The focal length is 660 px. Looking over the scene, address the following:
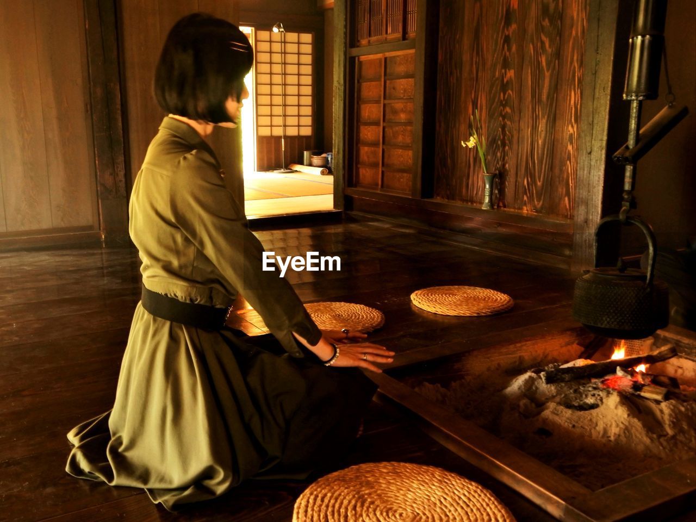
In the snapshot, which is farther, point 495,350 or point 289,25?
point 289,25

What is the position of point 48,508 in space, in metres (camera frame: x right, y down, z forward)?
(-0.71, 0.59, 1.56)

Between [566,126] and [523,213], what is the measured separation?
67 cm

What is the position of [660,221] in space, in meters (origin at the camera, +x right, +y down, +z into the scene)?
(2.01, -0.26, 4.23)

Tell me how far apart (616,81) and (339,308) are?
205cm

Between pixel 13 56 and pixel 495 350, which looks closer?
pixel 495 350

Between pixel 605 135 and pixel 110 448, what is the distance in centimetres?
315

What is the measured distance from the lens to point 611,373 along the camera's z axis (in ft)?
7.76

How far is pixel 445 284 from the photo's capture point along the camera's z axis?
148 inches

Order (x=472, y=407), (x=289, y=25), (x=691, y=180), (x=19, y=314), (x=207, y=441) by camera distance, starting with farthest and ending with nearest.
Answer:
(x=289, y=25)
(x=691, y=180)
(x=19, y=314)
(x=472, y=407)
(x=207, y=441)

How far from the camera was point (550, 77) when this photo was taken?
14.1 ft

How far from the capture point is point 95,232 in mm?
5051

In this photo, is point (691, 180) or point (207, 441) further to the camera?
point (691, 180)

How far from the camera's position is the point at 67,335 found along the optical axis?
2.79 metres

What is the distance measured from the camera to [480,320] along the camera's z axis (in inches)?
120

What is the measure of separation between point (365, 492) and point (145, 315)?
694 mm

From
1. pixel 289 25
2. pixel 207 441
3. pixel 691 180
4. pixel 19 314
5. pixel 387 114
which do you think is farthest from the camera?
pixel 289 25

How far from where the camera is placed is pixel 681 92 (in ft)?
13.7

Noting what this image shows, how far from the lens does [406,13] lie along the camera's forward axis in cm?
539

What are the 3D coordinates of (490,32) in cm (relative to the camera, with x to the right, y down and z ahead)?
(102, -163, 471)

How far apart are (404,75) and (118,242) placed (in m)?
2.68

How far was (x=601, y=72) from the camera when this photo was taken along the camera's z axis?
12.2 feet

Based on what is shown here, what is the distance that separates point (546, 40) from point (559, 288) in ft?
5.63
